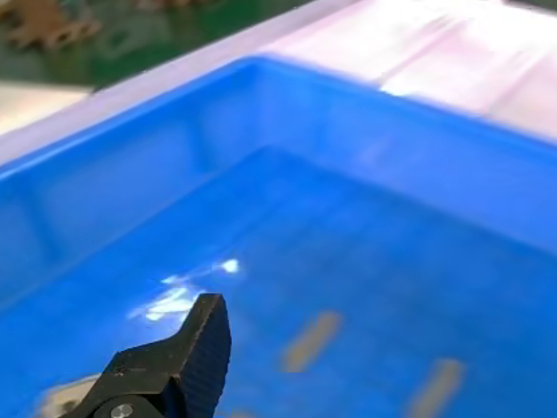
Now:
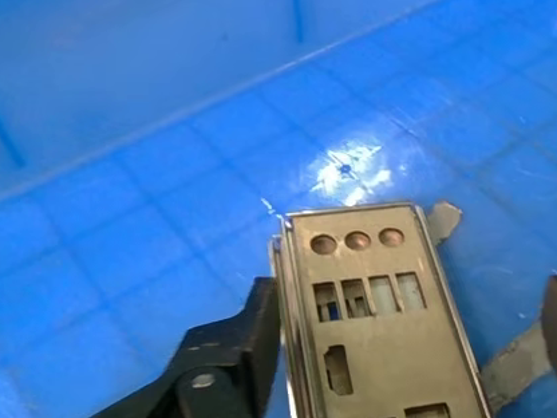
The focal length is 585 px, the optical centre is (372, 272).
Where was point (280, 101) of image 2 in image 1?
[33, 290]
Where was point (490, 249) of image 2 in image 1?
hidden
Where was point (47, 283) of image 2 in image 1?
out of view
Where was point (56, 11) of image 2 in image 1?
out of view
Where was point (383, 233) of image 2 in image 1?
hidden
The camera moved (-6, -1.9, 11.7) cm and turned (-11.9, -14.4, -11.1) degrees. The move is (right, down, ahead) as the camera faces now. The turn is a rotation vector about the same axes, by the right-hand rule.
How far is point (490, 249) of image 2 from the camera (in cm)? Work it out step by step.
In image 1: hidden, so can't triangulate
Estimated depth: about 19.8 cm
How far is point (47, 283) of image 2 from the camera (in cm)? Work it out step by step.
In image 1: out of view, so can't triangulate
Estimated depth: about 19.0 cm
